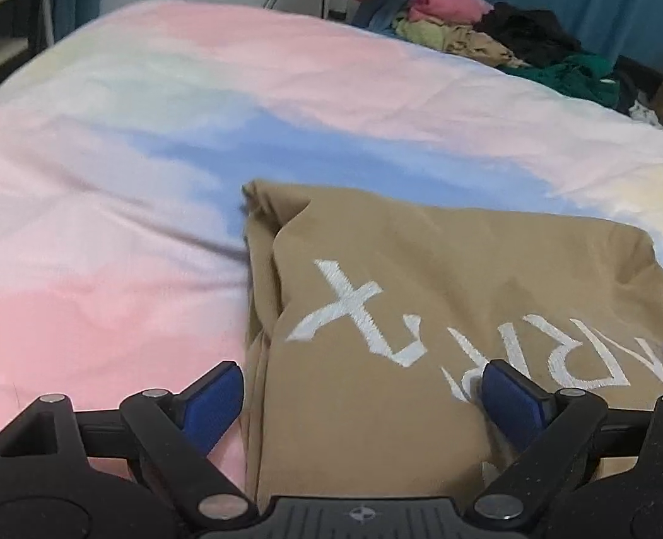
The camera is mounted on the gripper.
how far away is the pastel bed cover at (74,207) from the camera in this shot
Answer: About 9.3 inches
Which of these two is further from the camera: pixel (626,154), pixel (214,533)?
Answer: Pixel (626,154)
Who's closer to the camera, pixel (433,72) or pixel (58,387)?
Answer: Pixel (58,387)
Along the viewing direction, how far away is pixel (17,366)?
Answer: About 6.4 inches
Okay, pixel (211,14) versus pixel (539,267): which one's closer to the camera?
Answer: Pixel (539,267)
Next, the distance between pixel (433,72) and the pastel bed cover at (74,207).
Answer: About 17.3 inches
